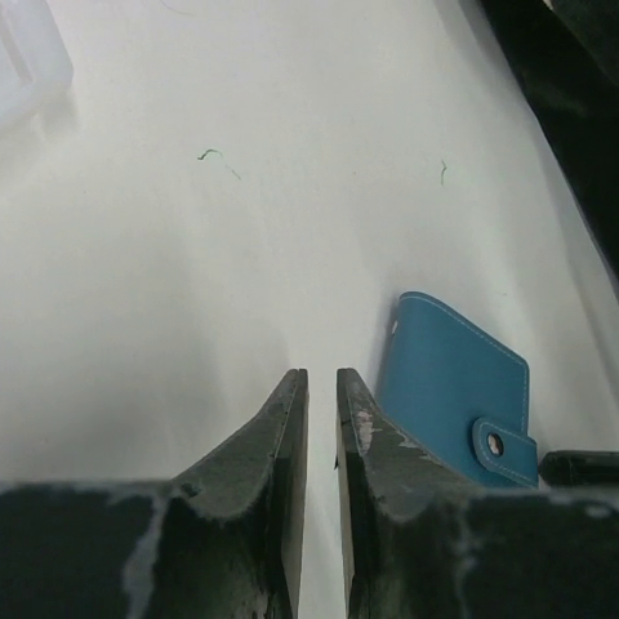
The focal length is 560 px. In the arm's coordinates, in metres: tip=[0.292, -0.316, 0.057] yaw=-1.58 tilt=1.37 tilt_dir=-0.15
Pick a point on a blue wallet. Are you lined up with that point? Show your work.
Blue wallet: pixel (455, 379)
Going straight down, the gripper lands at: (242, 421)
Error right in the image ≈ 0.082 m
Error up in the image ≈ 0.023 m
Image right, in the arm's axes = (cos(yaw), sin(yaw)) = (cos(-1.58), sin(-1.58)) = (-0.009, -1.000)
Image up, in the arm's axes = (-sin(yaw), cos(yaw)) = (1.000, -0.009)
Move = error right * image right + error up * image up = 0.082 * (-0.009, -1.000) + 0.023 * (1.000, -0.009) = (0.022, -0.082) m
New position = tip + move = (0.292, -0.316) + (0.022, -0.082) = (0.314, -0.398) m
Distance to move = sqrt(0.022^2 + (-0.082)^2) = 0.085 m
Lined up (within 0.02 m)? 0.085 >= 0.02, so no
